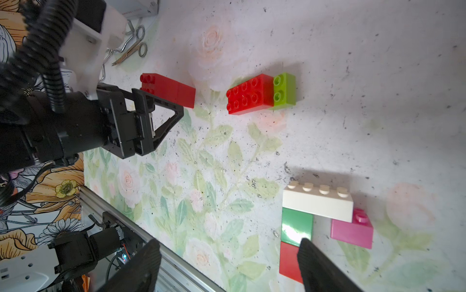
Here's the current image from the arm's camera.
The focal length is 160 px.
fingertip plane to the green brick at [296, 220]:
6.5 cm
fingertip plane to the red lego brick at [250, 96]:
13.9 cm
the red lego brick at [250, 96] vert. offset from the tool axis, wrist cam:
5.6 cm up
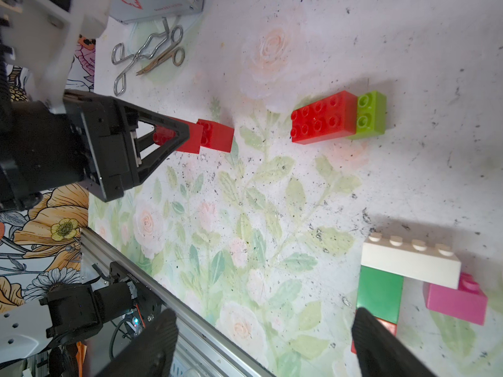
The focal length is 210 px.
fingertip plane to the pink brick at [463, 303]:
4.0 cm
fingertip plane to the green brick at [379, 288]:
6.4 cm
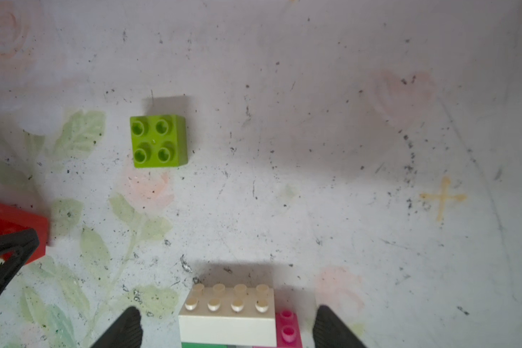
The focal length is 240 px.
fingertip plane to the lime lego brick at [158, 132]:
8.5 cm
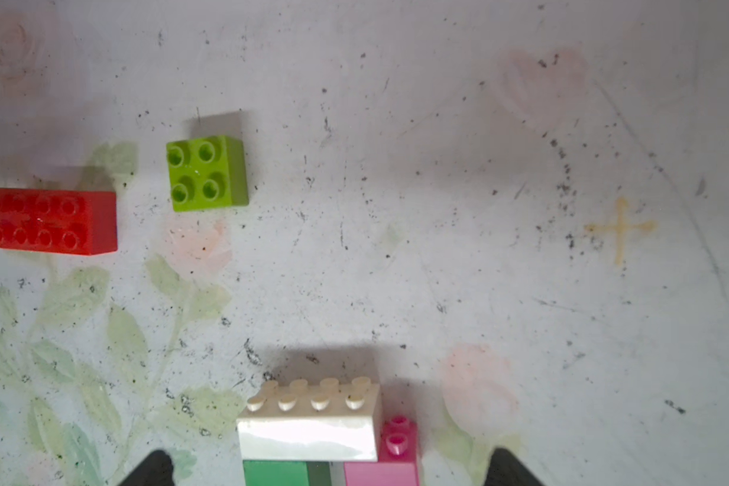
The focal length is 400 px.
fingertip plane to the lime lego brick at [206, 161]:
11.5 cm
